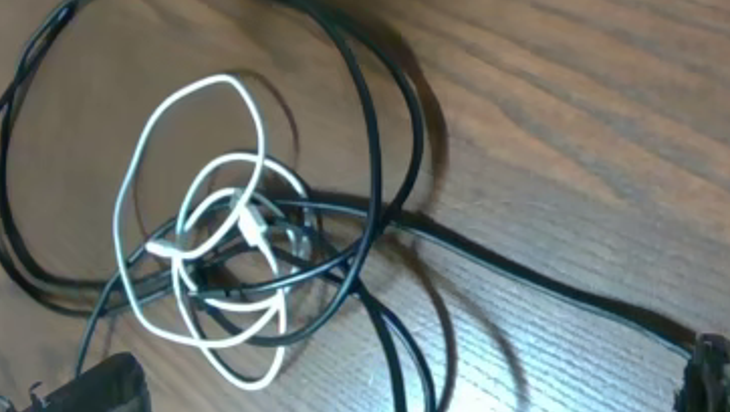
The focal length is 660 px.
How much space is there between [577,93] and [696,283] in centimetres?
8.2

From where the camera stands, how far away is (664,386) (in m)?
0.23

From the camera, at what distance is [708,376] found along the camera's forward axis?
91mm

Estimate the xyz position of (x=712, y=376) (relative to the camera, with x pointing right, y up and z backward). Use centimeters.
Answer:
(4.8, -2.4, -8.9)

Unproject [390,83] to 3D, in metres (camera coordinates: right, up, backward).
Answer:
(0.012, 0.055, -0.292)

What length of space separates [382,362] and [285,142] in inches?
4.49

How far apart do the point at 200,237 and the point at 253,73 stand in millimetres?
90

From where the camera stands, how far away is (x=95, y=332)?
0.39 meters

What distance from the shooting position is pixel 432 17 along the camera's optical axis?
0.925 feet

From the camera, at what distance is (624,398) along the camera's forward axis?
0.776ft

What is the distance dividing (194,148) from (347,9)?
114 millimetres

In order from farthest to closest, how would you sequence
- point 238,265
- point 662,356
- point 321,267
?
point 238,265
point 321,267
point 662,356

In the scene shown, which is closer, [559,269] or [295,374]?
[559,269]

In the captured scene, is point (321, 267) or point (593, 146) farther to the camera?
point (321, 267)

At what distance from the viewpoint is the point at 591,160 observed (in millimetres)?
245

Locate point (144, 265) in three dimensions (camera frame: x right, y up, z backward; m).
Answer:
(-0.122, -0.033, -0.370)

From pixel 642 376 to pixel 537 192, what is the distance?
0.253 feet

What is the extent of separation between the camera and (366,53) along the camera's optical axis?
0.982ft

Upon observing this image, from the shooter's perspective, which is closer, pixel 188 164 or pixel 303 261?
pixel 303 261

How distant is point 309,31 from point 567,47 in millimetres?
127

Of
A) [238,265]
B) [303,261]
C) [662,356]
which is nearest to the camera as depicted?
[662,356]

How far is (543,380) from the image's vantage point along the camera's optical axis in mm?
252

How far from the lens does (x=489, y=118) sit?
267 mm
